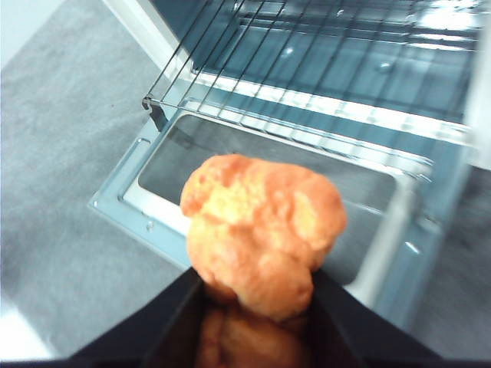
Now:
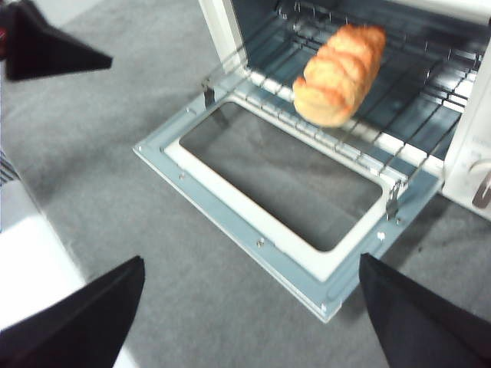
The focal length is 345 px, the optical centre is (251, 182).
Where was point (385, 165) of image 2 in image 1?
[391, 150]
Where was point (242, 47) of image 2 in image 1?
[181, 48]
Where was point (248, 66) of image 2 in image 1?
[194, 67]
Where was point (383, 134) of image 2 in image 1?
[378, 109]
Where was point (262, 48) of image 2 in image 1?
[205, 42]
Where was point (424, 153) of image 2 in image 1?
[437, 122]
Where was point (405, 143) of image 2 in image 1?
[408, 114]
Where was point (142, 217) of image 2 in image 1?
[121, 283]
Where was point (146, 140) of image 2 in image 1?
[101, 191]
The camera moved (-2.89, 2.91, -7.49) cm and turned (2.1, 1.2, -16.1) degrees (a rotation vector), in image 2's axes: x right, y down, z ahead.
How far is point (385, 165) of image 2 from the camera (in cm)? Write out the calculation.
Same point in image 1: (391, 150)
Lens distortion: small
Corrected for the turn = (391, 150) rotated by (-2.1, -1.2, 16.1) degrees = (384, 201)
Parallax in y = 201 - 165 = 36 px
Pixels from centre = 201 - 182 = 19 px
Depth = (focal length × move down - pixels from centre × move ahead) / parallax = (345 × 2.91 - 19 × (-7.49)) / 36 = (1003.95 - (-142.31)) / 36 = 1146.26 / 36 = 31.8 cm
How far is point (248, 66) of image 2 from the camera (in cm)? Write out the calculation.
Same point in image 1: (194, 67)
Lens distortion: small
Corrected for the turn = (194, 67) rotated by (-2.1, -1.2, 16.1) degrees = (219, 68)
Parallax in x = 219 - 248 = -29 px
Pixels from centre = 219 - 251 = -32 px
Depth = (focal length × move right - pixels from centre × move ahead) / parallax = (345 × (-2.89) - (-32) × (-7.49)) / (-29) = (-997.05 - 239.68) / (-29) = -1236.73 / (-29) = 42.6 cm
